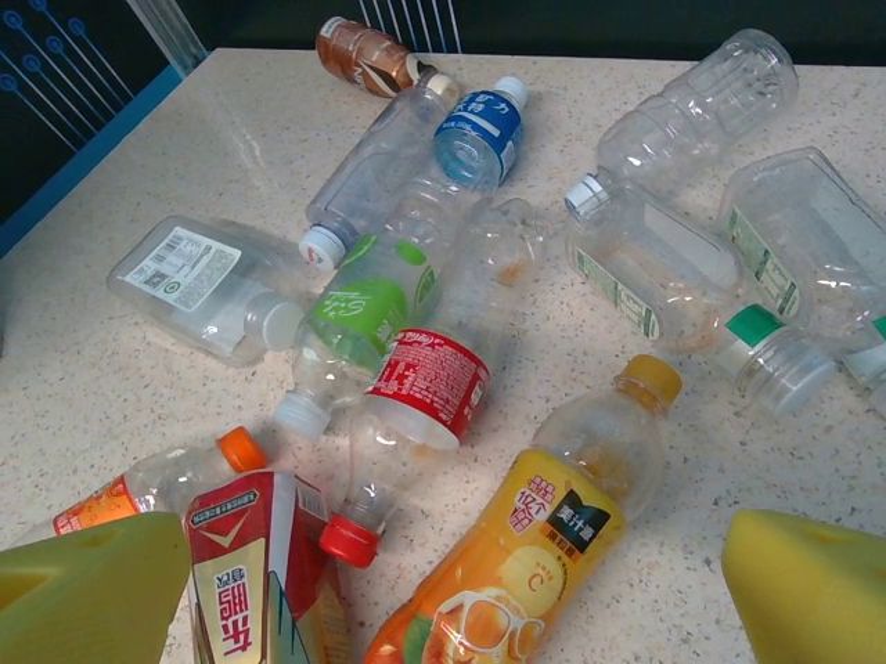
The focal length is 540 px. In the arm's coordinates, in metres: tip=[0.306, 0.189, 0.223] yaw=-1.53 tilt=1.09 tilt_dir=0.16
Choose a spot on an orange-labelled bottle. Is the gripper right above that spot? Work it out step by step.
Orange-labelled bottle: pixel (490, 605)
Going straight down, the gripper lands at: (544, 646)
Error right in the picture ~ -0.018 m
Error up in the picture ~ 0.015 m
Picture right, in the arm's axes = (cos(yaw), sin(yaw)) = (cos(-1.53), sin(-1.53)) = (0.041, -0.999)
Picture up, in the arm's axes = (-sin(yaw), cos(yaw)) = (0.999, 0.041)
Move = error right * picture right + error up * picture up = -0.018 * (0.041, -0.999) + 0.015 * (0.999, 0.041) = (0.014, 0.019) m
New position = tip + move = (0.306, 0.189) + (0.014, 0.019) = (0.320, 0.208) m
Length of the move = sqrt(0.014**2 + 0.019**2) = 0.024 m
Lined up (within 0.02 m)? 0.024 >= 0.02, so no
